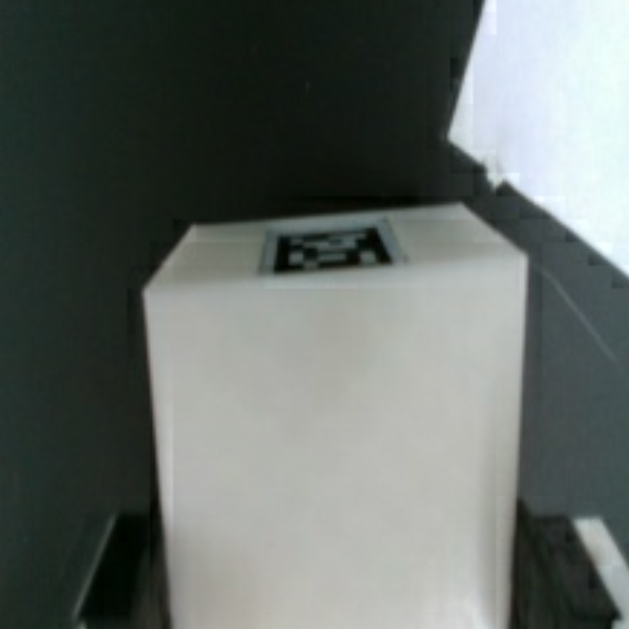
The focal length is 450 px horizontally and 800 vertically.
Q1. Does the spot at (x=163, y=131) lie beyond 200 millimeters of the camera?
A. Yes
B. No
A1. B. No

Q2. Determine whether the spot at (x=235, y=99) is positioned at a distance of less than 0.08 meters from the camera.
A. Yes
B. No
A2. B. No

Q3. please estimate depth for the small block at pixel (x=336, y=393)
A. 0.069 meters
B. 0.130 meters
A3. A. 0.069 meters

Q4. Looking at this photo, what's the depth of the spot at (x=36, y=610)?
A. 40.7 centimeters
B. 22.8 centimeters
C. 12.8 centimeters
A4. C. 12.8 centimeters

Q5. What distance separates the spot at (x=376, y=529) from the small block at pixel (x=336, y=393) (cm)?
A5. 1.4 centimeters.

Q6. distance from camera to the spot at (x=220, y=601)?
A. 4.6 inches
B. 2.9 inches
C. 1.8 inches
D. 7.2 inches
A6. B. 2.9 inches

